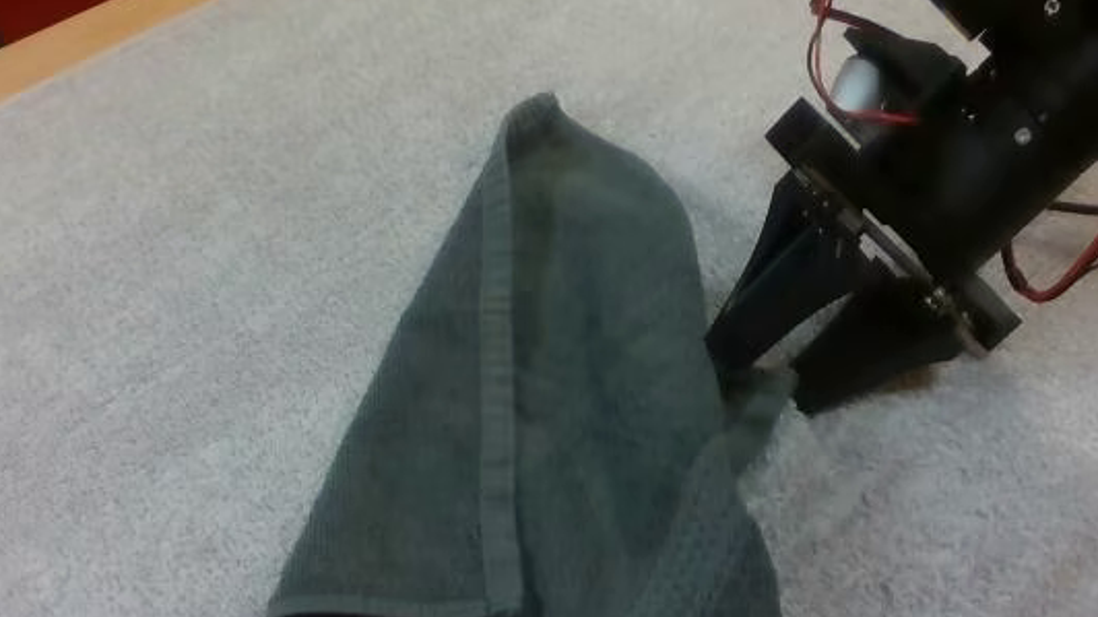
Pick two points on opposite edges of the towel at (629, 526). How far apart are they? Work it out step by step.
Real span ≈ 18.1 cm
Opposite edges: (371, 392), (777, 604)
Span in the image = √((777 − 371)² + (604 − 392)²) = 458 px
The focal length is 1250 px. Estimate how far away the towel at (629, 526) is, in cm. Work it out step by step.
Distance = focal length × real span ÷ span in the image = 1250 × 18.1 ÷ 458 = 49.4 cm
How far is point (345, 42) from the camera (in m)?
0.651
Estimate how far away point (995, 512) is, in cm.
48.7
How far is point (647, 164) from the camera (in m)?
0.600
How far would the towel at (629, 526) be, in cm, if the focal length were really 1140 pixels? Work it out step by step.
Distance = focal length × real span ÷ span in the image = 1140 × 18.1 ÷ 458 = 45.1 cm
